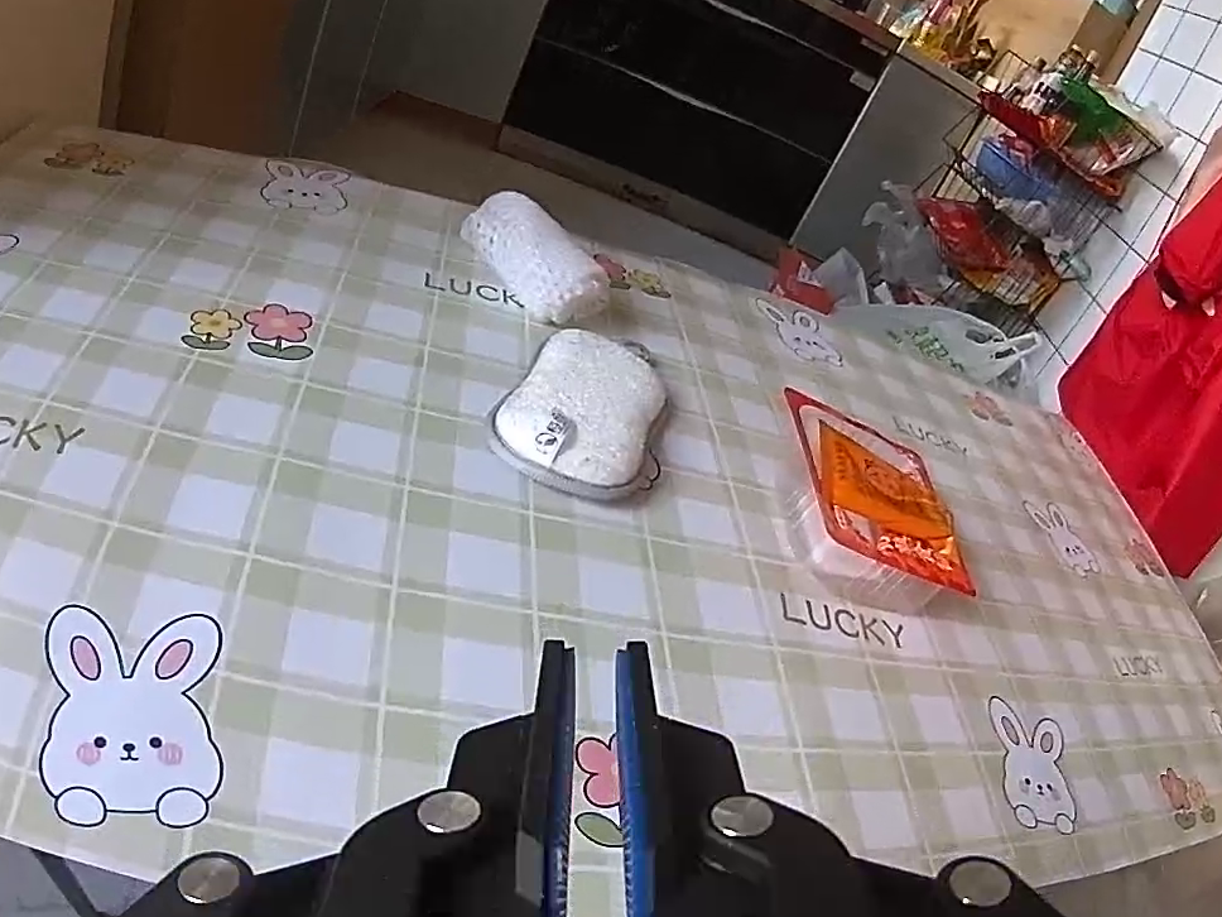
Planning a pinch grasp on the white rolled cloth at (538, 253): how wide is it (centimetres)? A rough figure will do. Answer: 6 cm
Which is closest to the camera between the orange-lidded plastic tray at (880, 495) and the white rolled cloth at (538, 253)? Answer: the orange-lidded plastic tray
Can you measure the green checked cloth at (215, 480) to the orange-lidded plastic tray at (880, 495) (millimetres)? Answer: 366 mm
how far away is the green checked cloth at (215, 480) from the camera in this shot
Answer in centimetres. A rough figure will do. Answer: 34 cm
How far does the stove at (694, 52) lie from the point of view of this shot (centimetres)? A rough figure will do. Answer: 190 cm
